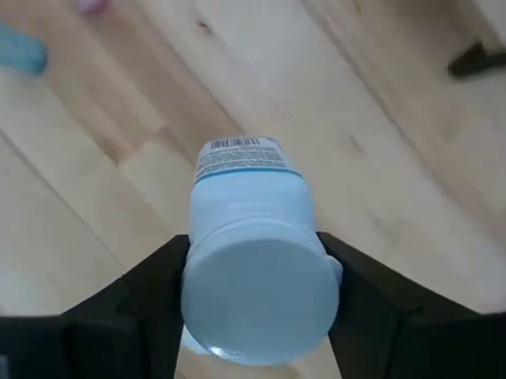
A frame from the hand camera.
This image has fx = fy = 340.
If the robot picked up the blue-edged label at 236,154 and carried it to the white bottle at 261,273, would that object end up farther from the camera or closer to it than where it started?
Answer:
closer
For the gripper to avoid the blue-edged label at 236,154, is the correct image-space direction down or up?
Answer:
down
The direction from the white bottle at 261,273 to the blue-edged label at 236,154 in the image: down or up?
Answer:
up
